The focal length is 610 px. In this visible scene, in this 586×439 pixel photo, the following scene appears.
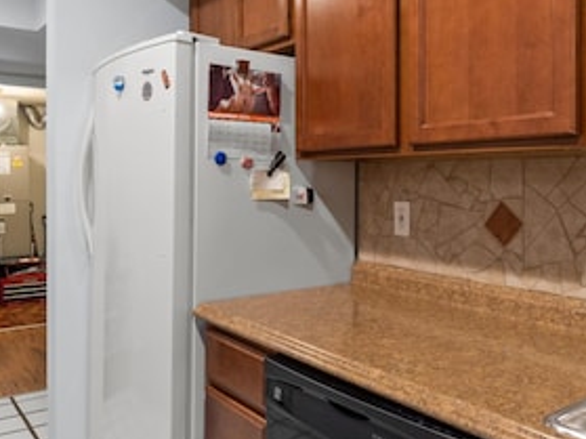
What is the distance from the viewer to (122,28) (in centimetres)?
253

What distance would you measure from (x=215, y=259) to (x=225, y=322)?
0.24 metres

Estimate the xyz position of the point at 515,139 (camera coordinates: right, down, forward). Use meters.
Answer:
(0.51, -0.18, 1.34)

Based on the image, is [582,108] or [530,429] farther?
[582,108]

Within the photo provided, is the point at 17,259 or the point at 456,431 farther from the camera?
the point at 17,259

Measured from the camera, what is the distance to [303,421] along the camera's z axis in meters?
1.42

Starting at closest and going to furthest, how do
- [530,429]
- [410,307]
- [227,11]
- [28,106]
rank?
[530,429] → [410,307] → [227,11] → [28,106]

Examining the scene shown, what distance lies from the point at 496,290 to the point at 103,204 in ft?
4.35

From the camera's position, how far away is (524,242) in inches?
66.5

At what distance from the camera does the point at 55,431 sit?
2502 mm

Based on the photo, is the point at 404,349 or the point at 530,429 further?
the point at 404,349

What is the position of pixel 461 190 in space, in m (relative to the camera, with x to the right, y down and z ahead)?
(0.53, -0.10, 1.88)

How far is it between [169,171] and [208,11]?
3.47ft

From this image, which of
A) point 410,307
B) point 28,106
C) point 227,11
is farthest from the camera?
point 28,106

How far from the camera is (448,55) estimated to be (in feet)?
4.85

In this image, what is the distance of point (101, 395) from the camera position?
227cm

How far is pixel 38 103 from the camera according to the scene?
617cm

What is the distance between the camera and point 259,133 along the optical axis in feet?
6.34

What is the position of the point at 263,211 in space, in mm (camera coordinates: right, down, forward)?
(-86, -34, 1953)

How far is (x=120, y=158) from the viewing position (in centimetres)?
203

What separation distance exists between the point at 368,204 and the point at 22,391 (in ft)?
8.64

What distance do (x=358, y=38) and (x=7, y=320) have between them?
15.8 ft

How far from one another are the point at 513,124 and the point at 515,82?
0.31 ft
